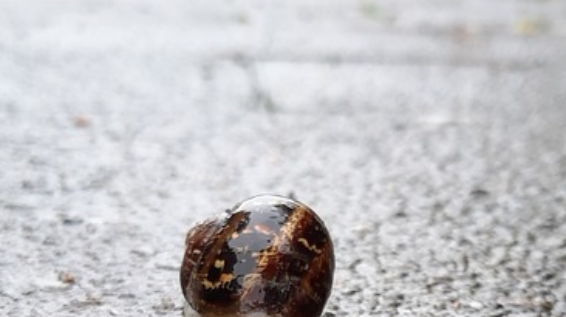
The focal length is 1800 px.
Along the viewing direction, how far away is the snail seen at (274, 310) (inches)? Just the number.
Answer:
13
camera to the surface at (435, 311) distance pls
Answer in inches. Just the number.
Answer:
14
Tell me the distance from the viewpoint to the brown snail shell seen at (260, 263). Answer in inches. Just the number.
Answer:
13
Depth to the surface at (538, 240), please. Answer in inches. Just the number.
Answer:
16
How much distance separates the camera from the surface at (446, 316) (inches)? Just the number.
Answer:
14
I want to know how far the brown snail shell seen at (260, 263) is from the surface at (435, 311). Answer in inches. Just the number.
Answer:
2
